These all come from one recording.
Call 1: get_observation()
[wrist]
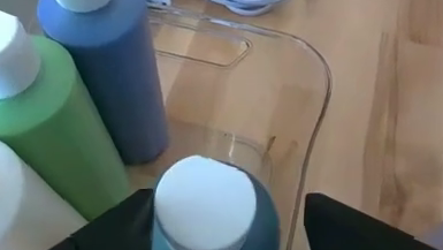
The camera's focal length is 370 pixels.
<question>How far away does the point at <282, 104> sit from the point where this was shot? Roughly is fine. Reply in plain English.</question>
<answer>31 cm or so.</answer>
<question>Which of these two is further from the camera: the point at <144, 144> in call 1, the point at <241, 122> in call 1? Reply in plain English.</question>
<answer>It would be the point at <241, 122> in call 1.</answer>
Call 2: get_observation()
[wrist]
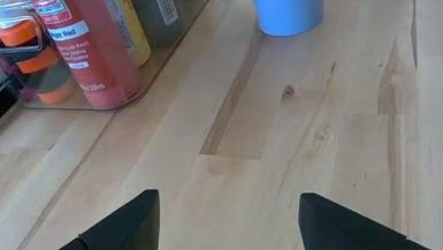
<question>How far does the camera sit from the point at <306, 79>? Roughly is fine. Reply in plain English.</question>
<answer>Roughly 29 cm.</answer>
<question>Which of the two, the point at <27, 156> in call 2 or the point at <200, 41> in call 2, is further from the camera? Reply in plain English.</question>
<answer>The point at <200, 41> in call 2 is more distant.</answer>
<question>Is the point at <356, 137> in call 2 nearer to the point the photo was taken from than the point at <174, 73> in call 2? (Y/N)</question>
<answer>Y.</answer>
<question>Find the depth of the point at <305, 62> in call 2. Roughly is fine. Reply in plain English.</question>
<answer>I'd say 31 cm.</answer>
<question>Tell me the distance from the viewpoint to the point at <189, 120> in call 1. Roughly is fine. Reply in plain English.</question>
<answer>30 cm or so.</answer>
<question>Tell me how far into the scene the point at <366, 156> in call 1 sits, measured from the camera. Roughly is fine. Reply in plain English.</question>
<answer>That's 29 cm.</answer>
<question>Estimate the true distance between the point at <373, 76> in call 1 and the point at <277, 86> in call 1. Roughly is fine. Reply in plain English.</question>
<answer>It's about 8 cm.</answer>
